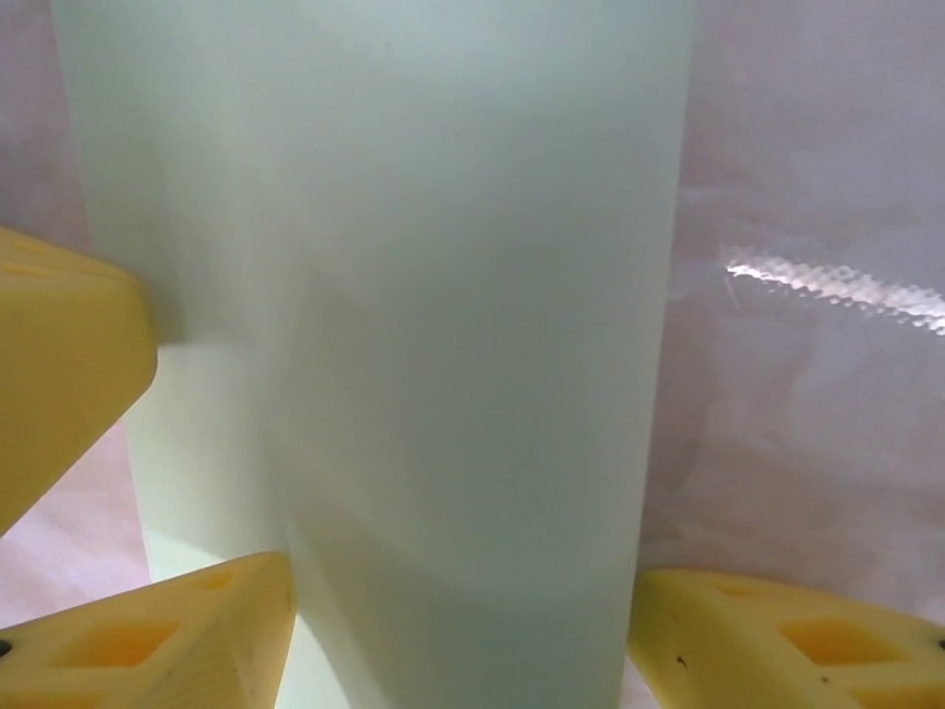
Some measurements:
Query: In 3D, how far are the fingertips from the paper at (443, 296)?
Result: 5.0 centimetres
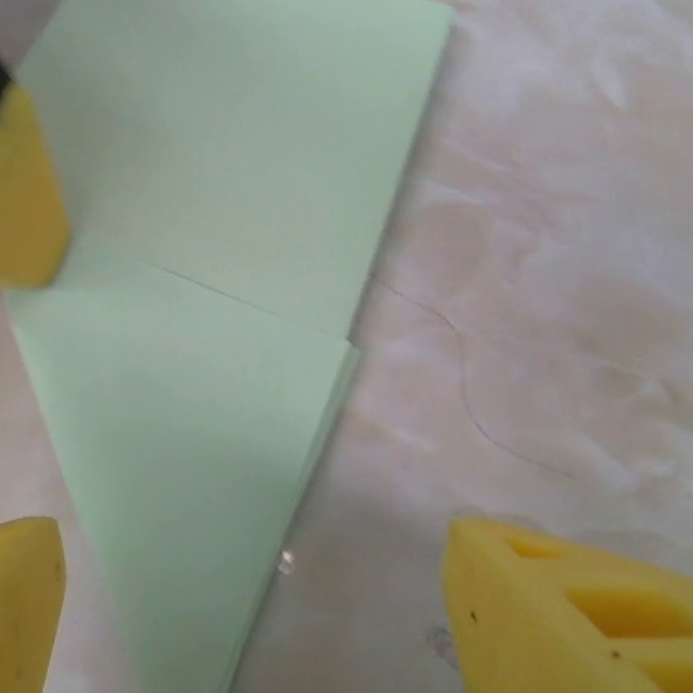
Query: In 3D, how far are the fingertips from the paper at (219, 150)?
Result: 11.4 centimetres
